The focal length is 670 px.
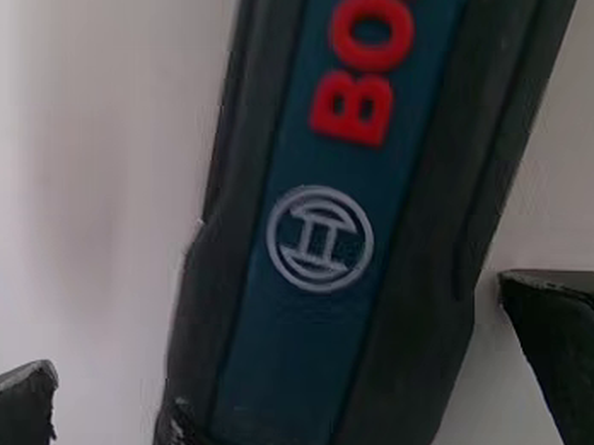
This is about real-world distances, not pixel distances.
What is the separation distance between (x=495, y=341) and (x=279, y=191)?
0.045m

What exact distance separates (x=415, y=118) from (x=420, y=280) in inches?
0.79

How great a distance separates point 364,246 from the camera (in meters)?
0.084

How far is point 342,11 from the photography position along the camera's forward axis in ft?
0.238

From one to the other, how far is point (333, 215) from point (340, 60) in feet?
0.056

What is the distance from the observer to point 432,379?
92 mm

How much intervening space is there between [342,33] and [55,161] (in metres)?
0.066

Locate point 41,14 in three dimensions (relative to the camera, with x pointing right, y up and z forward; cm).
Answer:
(-4.2, 3.5, 11.1)

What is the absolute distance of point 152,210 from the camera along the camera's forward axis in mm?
116

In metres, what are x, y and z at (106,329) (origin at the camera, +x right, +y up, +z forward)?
(-0.036, -0.020, 0.123)

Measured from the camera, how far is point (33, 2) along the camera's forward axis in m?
0.110

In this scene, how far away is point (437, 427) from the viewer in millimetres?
98

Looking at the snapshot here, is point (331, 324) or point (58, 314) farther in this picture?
point (58, 314)

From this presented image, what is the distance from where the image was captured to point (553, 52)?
0.081 metres

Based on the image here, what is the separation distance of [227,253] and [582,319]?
4.3cm

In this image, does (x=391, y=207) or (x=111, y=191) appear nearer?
(x=391, y=207)

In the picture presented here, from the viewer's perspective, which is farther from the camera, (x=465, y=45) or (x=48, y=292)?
(x=48, y=292)

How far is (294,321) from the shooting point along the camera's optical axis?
3.15 inches

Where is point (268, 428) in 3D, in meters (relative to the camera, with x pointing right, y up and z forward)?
(-0.004, -0.027, 0.084)

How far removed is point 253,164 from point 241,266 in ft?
0.040

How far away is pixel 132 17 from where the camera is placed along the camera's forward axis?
0.351ft
